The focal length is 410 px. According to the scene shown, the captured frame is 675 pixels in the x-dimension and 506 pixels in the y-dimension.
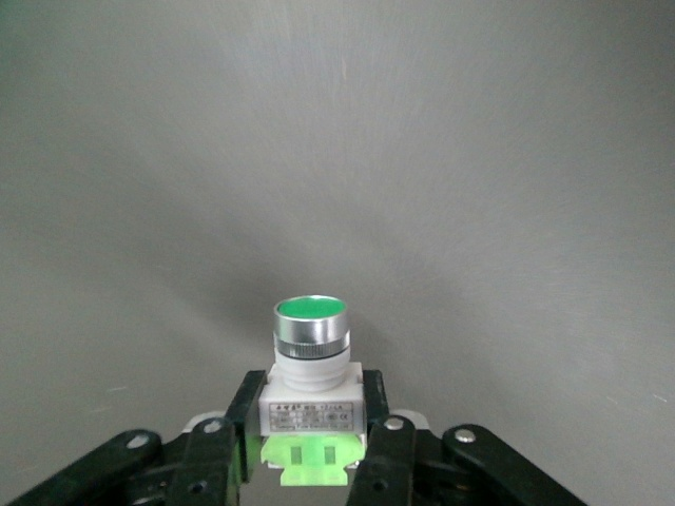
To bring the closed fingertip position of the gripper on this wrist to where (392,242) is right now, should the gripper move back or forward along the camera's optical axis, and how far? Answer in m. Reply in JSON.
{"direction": "forward", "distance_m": 0.051}

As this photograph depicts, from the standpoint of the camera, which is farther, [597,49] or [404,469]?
[597,49]

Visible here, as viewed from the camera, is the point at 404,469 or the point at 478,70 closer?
the point at 404,469

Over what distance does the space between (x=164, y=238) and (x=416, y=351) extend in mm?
152

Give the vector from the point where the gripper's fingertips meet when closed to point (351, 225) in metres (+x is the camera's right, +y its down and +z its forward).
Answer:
(0.016, -0.079, 0.051)

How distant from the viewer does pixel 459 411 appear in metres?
0.229

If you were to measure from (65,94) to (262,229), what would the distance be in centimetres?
12.5

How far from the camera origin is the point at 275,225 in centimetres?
21.8

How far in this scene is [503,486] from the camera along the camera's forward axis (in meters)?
0.090

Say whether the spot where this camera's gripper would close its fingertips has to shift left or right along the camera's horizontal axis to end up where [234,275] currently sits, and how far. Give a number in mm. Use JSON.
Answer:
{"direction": "left", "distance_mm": 48}

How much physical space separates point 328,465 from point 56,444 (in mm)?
205

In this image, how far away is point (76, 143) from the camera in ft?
0.713

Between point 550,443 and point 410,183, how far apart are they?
0.166m

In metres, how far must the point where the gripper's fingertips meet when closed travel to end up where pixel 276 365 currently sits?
0.024

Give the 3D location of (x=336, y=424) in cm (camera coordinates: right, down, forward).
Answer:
(-0.1, 5.9, 14.5)

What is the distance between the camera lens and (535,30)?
19.2 centimetres

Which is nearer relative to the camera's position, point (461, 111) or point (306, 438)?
point (306, 438)

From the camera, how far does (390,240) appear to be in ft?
0.705

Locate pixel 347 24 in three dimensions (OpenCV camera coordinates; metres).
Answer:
(0.003, -0.113, 0.198)

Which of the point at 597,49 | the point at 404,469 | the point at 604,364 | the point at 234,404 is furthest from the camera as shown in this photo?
the point at 604,364

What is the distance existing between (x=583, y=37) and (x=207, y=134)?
19.0 centimetres

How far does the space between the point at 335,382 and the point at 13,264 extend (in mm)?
208

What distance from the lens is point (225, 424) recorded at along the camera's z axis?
0.393 ft

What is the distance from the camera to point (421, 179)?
208 millimetres

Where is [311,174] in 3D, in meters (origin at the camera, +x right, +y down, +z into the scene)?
(-0.015, -0.043, 0.212)

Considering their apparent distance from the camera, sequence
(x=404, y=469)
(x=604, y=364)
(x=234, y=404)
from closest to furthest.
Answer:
1. (x=404, y=469)
2. (x=234, y=404)
3. (x=604, y=364)

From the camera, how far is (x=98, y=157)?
218mm
